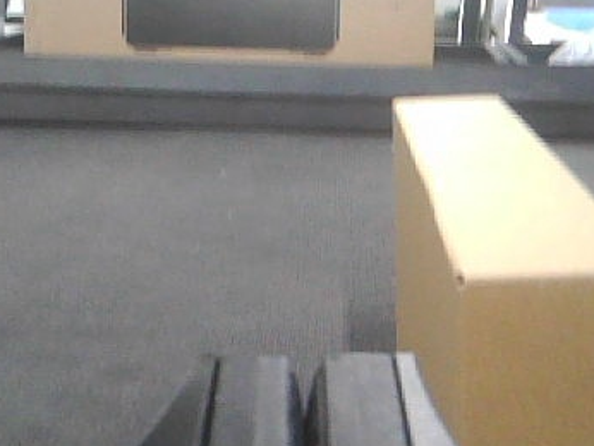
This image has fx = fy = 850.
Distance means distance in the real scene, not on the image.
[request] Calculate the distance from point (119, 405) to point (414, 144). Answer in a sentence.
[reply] From point (119, 405) to point (414, 144) it is 208 mm.
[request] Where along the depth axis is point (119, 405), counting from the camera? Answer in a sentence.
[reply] The range from the camera to point (119, 405) is 438 mm.
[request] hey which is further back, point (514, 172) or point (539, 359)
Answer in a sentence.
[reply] In this photo, of point (514, 172) and point (539, 359), the more distant one is point (514, 172).
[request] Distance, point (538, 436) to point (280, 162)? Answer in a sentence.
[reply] The distance of point (538, 436) from point (280, 162) is about 640 mm.
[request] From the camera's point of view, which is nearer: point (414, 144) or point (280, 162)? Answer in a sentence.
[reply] Of point (280, 162) and point (414, 144), the one nearer the lens is point (414, 144).
